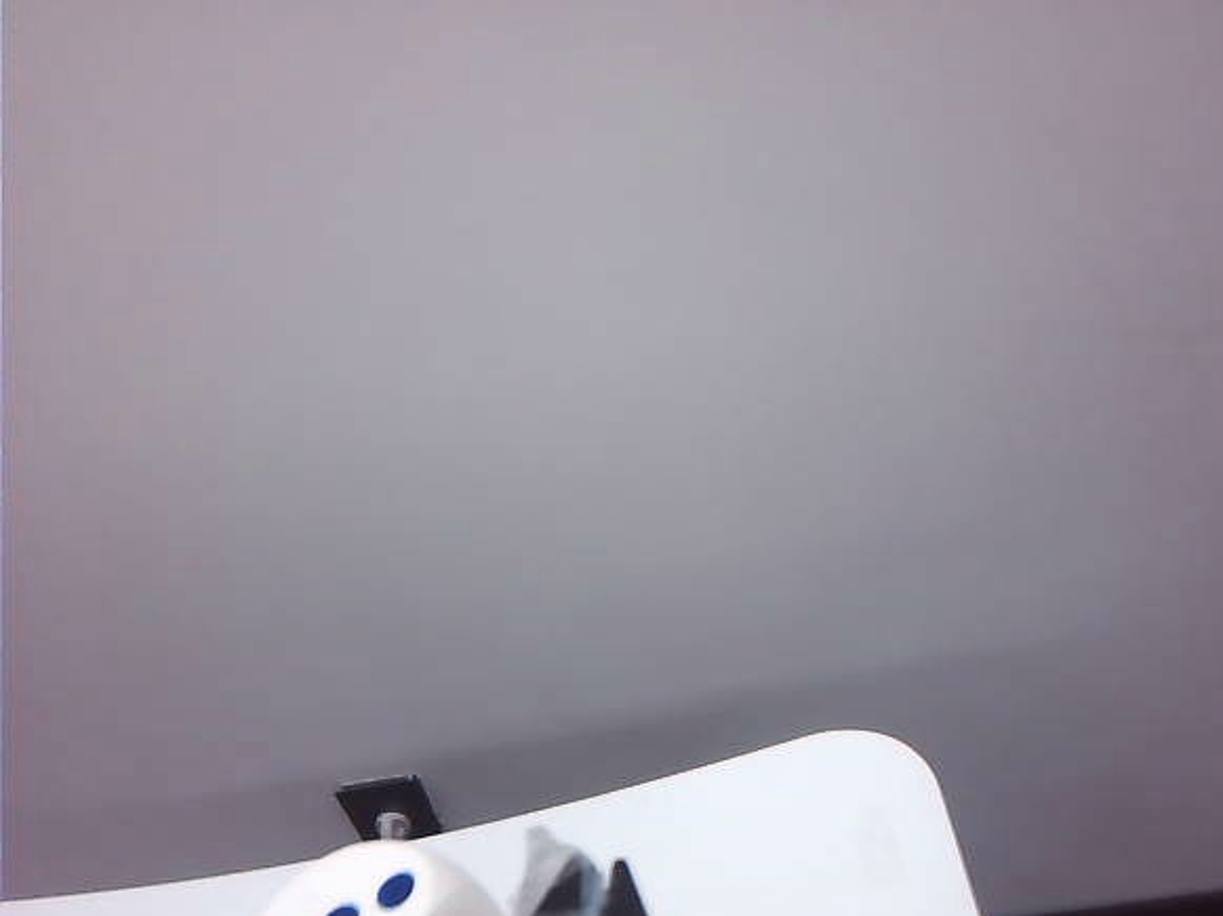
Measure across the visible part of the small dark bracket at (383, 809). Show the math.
Actual size ≈ 9.2 cm
Edge pixels: (345, 814), (431, 805)
Size in the image = √((431 - 345)² + (814 - 805)²) = 86 px
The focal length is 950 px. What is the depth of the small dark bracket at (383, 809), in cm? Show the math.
Distance = focal length × actual size / size in the image = 950 × 9.2 / 86 = 101.6 cm
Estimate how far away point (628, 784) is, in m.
0.979
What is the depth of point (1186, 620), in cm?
87.1
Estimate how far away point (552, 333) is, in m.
0.731
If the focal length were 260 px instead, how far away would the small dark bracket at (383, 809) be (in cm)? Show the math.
Distance = focal length × actual size / size in the image = 260 × 9.2 / 86 = 27.8 cm
